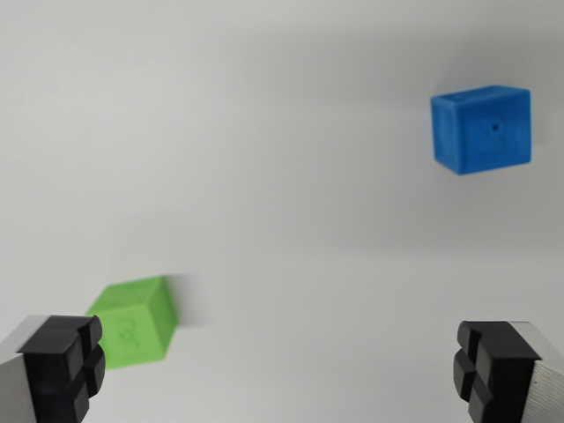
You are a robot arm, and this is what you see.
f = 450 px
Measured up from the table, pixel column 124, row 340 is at 52 millimeters.
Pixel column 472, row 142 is 52 millimeters above the table.
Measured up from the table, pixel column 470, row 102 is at 51 millimeters.
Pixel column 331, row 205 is 0 millimeters above the table.
